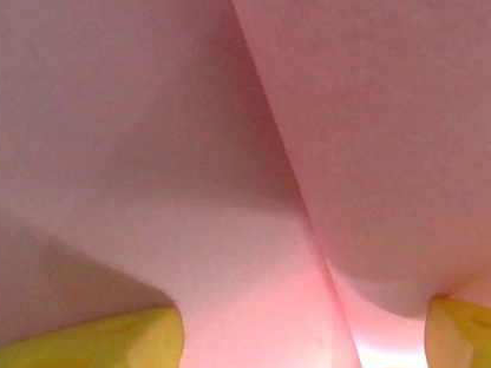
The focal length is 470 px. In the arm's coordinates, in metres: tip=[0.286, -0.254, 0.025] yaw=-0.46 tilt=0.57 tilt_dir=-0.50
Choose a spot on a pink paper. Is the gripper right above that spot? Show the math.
Pink paper: at (417, 27)
Where the gripper would land: (273, 297)
Gap right in the picture ≈ 0.028 m
Gap up in the picture ≈ 0.055 m
Picture right, in the arm's axes = (cos(yaw), sin(yaw)) = (cos(-0.46), sin(-0.46)) = (0.896, -0.444)
Picture up, in the arm's axes = (-sin(yaw), cos(yaw)) = (0.444, 0.896)
Move = gap right × picture right + gap up × picture up = 0.028 × (0.896, -0.444) + 0.055 × (0.444, 0.896) = (0.050, 0.037) m
Goal = tip + move = (0.286, -0.254) + (0.050, 0.037) = (0.336, -0.217) m
Distance to move = √(0.050² + 0.037²) = 0.062 m
Lined up (within 0.02 m)? 0.062 ≥ 0.02, so no
